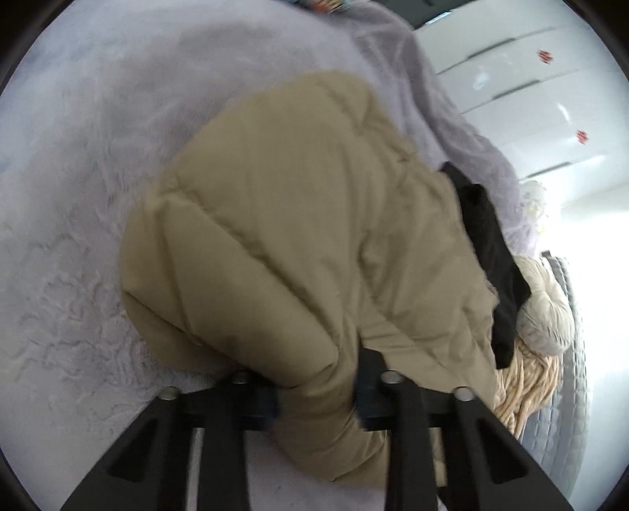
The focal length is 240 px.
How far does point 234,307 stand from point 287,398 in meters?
0.041

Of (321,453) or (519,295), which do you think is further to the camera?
(519,295)

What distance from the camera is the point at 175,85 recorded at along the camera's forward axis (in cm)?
11.2

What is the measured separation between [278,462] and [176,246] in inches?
5.31

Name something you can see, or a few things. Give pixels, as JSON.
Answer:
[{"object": "puffy beige jacket", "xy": [295, 235]}, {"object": "cream knit garment", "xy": [527, 377]}, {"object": "lavender fuzzy blanket", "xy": [79, 196]}]

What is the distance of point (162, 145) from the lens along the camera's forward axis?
109mm

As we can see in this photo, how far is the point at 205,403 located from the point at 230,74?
8.70 inches

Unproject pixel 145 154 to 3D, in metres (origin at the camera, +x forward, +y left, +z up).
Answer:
(0.100, 0.096, 0.063)

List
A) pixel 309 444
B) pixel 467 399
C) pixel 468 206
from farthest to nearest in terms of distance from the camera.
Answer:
1. pixel 468 206
2. pixel 309 444
3. pixel 467 399

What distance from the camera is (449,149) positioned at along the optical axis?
55.7 centimetres

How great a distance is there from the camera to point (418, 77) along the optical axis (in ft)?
1.518

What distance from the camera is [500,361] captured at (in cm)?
43.7

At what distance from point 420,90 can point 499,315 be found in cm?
60.4

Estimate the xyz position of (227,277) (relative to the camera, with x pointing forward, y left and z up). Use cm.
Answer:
(7.0, 2.7, -0.3)

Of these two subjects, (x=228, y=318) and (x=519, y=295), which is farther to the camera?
(x=519, y=295)

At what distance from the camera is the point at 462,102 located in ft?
4.189

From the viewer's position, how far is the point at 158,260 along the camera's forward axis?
66 millimetres

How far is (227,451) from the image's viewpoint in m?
0.047
